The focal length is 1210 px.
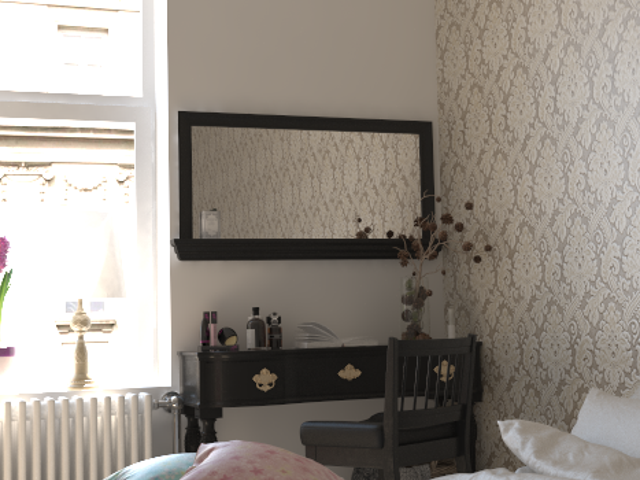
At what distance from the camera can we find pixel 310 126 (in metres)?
4.84

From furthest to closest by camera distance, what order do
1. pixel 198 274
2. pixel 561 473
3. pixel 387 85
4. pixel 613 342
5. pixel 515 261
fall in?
pixel 387 85
pixel 198 274
pixel 515 261
pixel 613 342
pixel 561 473

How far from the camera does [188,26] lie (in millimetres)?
4730

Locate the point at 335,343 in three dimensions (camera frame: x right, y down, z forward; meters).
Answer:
(0.06, 0.39, 4.53)

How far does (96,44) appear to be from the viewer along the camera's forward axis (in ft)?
16.1

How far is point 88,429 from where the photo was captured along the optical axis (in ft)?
14.5

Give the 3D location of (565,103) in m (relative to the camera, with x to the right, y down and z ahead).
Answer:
(0.83, -0.46, 4.02)

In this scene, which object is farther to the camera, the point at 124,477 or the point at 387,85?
the point at 387,85

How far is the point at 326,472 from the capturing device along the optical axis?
2.38 m

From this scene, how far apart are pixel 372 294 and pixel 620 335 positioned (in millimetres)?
1393

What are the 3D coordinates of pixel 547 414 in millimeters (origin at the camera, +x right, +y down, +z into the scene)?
(787, 605, 4141)

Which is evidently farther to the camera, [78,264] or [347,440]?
[78,264]

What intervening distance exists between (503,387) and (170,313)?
128 centimetres

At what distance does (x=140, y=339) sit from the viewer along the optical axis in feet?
15.8

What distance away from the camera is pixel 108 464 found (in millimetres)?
4357

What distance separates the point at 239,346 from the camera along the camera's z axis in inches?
185

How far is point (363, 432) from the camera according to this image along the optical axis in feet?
12.6

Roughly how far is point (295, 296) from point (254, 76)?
2.90 ft

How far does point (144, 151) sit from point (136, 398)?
1.04m

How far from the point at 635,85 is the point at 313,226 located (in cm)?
162

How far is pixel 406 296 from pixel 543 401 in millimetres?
744

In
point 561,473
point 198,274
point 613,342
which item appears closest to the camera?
point 561,473
